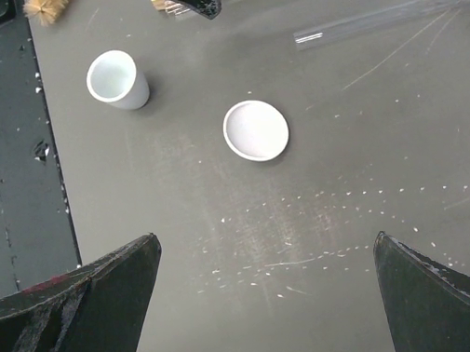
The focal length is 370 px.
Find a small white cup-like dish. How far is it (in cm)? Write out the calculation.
Position in the image: (117, 84)
Opposite edges: (96, 98), (137, 69)
Apparent span = √((137 - 96)² + (98 - 69)²) = 50 px
Actual span ≈ 4.3 cm
Distance = focal length · actual span / apparent span = 370 · 4.3 / 50 = 31.8 cm
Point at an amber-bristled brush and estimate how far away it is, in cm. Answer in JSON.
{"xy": [48, 2], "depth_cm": 35.7}
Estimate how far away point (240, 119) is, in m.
0.293
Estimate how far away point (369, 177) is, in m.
0.281
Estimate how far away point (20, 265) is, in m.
0.324
